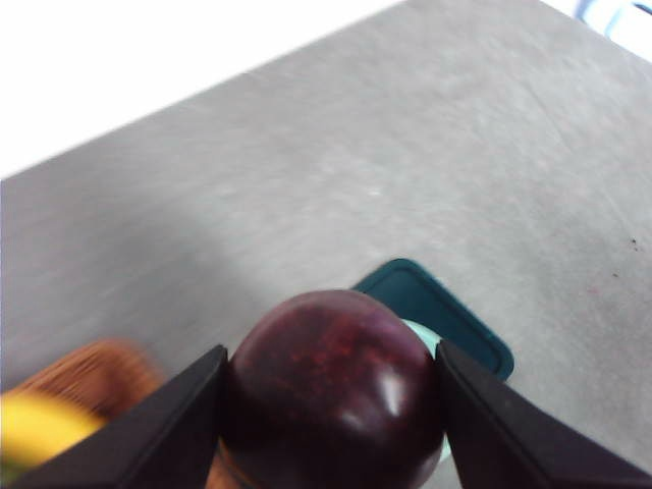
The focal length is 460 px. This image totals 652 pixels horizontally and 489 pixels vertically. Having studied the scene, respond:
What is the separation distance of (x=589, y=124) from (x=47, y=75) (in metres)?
0.692

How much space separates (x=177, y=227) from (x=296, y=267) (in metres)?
0.141

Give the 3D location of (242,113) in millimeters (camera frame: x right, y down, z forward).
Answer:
(-122, -177, 623)

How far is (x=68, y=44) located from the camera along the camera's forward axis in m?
0.473

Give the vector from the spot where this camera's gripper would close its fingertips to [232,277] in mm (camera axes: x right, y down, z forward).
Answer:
(-107, 5, 363)

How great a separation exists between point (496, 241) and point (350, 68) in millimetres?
346

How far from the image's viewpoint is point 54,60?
0.474 m

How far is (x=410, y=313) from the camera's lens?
476mm

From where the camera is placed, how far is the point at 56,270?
47.3 centimetres

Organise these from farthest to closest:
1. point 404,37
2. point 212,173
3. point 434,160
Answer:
point 404,37, point 434,160, point 212,173

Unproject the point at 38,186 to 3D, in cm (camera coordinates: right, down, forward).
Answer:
(-33.6, -6.6, 52.9)

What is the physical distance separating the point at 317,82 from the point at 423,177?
222 mm

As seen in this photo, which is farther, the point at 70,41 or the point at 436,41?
the point at 436,41

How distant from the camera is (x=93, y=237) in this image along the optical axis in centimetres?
49.9

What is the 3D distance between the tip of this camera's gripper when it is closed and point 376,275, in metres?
0.374

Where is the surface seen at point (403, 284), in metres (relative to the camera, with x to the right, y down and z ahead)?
(0.075, 0.042, 0.494)

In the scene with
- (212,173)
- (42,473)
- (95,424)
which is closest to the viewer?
(42,473)

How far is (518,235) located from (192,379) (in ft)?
1.681

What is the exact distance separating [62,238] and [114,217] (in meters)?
0.055

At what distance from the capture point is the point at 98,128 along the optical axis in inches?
22.51

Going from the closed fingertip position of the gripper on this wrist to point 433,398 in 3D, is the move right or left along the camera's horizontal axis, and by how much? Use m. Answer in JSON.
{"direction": "right", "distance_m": 0.022}

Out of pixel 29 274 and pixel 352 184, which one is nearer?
pixel 29 274

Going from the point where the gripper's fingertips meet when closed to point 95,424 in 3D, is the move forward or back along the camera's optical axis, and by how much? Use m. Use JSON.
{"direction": "forward", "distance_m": 0.237}

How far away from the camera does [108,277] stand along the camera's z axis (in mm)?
474

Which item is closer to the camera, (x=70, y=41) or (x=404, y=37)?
(x=70, y=41)

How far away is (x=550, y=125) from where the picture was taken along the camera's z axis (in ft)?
2.174

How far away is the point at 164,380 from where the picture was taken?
1.381ft
